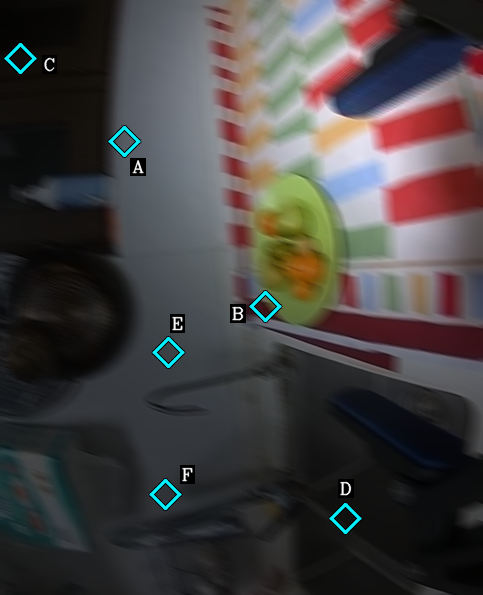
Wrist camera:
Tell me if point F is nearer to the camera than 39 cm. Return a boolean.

false

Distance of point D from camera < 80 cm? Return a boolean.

true

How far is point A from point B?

40.6 cm

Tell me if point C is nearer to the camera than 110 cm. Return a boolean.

true

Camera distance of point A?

53.2 cm

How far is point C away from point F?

100.6 cm

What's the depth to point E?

59.6 cm

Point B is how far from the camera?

60.9 cm

